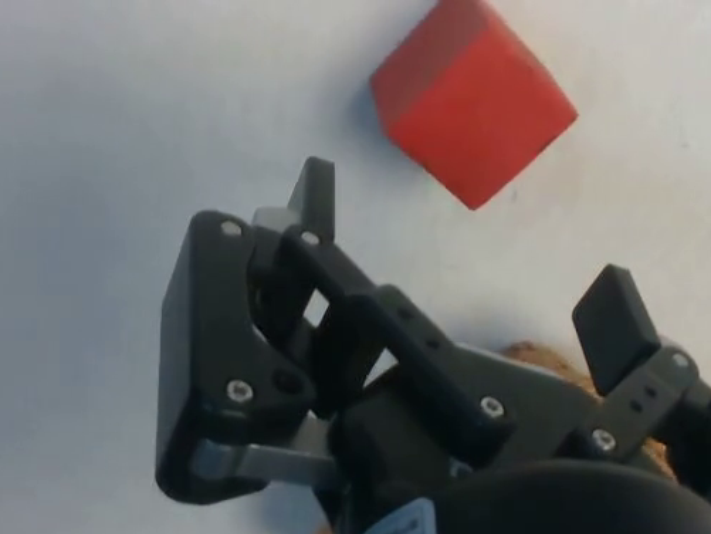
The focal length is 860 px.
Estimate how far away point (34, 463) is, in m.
0.447
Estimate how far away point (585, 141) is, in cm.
36.1
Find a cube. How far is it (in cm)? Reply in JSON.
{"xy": [470, 98], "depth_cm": 29.2}
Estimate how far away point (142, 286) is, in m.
0.386
